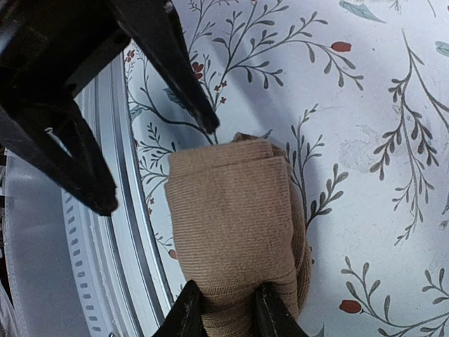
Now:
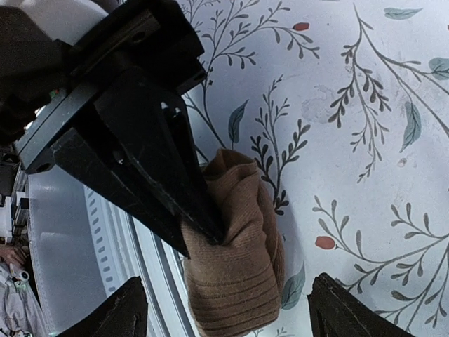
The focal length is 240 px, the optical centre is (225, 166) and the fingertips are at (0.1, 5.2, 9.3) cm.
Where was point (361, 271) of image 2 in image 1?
[384, 334]
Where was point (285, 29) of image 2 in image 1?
[321, 47]
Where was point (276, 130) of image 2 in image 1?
[305, 173]
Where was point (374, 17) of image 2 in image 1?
[424, 50]
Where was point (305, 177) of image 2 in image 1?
[336, 234]
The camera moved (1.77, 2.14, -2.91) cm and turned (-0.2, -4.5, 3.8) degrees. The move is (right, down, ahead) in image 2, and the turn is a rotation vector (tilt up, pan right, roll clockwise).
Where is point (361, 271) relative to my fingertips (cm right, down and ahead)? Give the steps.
Same point in image 1: (384, 334)
Lens distortion: too large to triangulate
Estimated depth ≈ 9.9 cm
Right of the camera ≈ 6.8 cm
Down from the camera ≈ 5.3 cm
From the fingertips = (right, down, depth) − fingertips = (6.8, 5.3, 9.9) − (0.1, 5.2, 9.3) = (6.7, 0.1, 0.6) cm
If I closed now, would that point be between the fingertips? no
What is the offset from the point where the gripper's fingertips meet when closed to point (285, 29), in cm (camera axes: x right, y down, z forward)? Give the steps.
Same point in image 1: (321, 47)
Lens distortion: large, but it has little effect on this depth
Without the rotation = (321, 47) rotated by (0.2, 4.5, -3.8) degrees = (335, 35)
Parallax in x = 335 − 285 = 50 px
Pixels from centre = 335 − 225 = 110 px
Depth = (focal length × move right − pixels from centre × move ahead) ÷ parallax = (240 × 1.77 − 110 × (-2.91)) ÷ 50 = (424.8 − (-320.1)) ÷ 50 = 744.9 ÷ 50 = 14.9 cm
Right of the camera ≈ 4.3 cm
Down from the camera ≈ -9.8 cm
From the fingertips = (right, down, depth) − fingertips = (4.3, -9.8, 14.9) − (0.1, 5.2, 9.3) = (4.2, -15.0, 5.6) cm
If I closed now, would that point be between the fingertips? no
